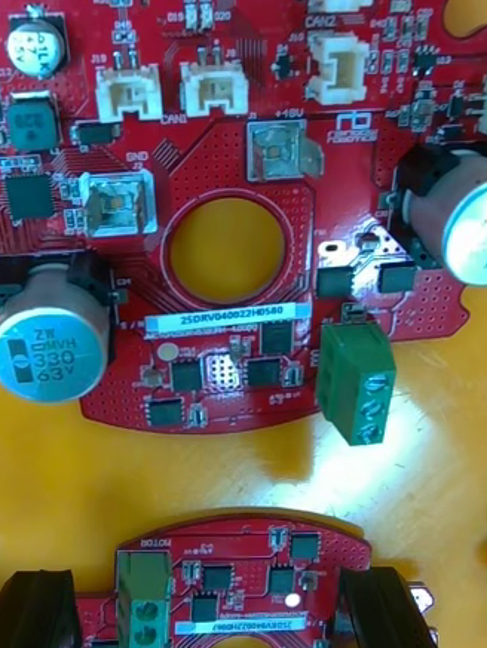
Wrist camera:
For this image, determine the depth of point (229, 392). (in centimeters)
10.6 cm
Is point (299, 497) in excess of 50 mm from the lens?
Yes
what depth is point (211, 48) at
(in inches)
3.0 in
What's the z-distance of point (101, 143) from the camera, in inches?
3.1 in
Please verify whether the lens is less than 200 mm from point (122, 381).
Yes
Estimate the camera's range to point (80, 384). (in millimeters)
80 mm
